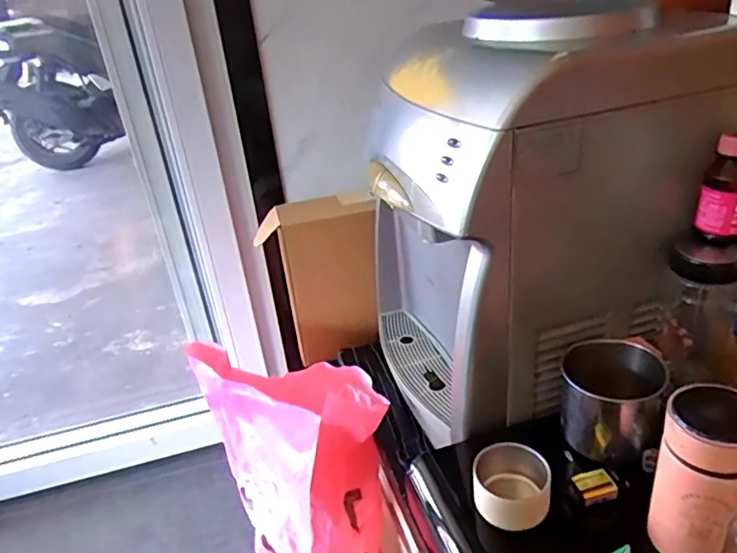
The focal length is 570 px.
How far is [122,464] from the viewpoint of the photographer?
1177mm

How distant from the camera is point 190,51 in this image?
0.803 m

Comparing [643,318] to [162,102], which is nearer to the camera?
[643,318]

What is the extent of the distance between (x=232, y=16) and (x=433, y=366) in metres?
0.563

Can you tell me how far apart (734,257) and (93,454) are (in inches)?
45.96

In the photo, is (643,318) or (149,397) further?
(149,397)

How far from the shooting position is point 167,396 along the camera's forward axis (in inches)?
50.34

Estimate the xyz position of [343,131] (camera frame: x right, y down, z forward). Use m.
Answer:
(-0.042, -0.245, 0.968)

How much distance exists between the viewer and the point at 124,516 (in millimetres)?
1112

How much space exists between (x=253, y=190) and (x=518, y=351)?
560 mm

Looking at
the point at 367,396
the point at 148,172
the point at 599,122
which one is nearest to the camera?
the point at 599,122

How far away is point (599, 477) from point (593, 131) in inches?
12.08

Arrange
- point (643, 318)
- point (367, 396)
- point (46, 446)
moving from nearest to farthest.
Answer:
point (643, 318)
point (367, 396)
point (46, 446)

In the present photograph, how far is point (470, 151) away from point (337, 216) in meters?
0.427

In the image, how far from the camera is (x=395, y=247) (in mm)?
799

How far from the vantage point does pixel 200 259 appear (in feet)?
3.385

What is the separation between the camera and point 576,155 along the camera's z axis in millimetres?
492

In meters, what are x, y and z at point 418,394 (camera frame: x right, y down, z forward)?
(0.060, 0.142, 0.693)

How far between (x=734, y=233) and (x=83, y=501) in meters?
1.207

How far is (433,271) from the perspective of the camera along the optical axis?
0.748 m

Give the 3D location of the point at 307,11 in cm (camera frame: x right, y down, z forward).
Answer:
(-9.6, -41.5, 89.6)

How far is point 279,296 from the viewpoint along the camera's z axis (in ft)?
3.319
